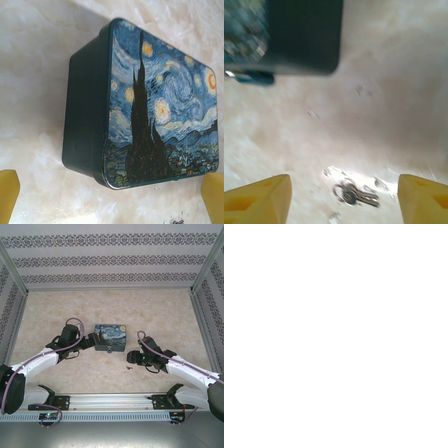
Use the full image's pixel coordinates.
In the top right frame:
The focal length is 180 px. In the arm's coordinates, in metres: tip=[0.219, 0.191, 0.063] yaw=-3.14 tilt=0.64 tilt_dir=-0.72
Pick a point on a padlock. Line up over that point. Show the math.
Padlock: at (254, 77)
Spot straight below the gripper: (378, 157)
Error right in the picture ≈ -0.107 m
Error up in the picture ≈ 0.065 m
Picture right, in the arm's axes = (cos(yaw), sin(yaw)) = (cos(-3.14), sin(-3.14)) = (-1.000, -0.002)
Picture up, in the arm's axes = (-sin(yaw), cos(yaw)) = (0.002, -1.000)
Move = error right × picture right + error up × picture up = -0.107 × (-1.000, -0.002) + 0.065 × (0.002, -1.000) = (0.107, -0.065) m
New position = tip + move = (0.219, 0.191) + (0.107, -0.065) = (0.326, 0.126) m
Distance to move = √(0.107² + (-0.065)²) = 0.125 m
Lined up already (within 0.02 m)? 0.125 ≥ 0.02, so no
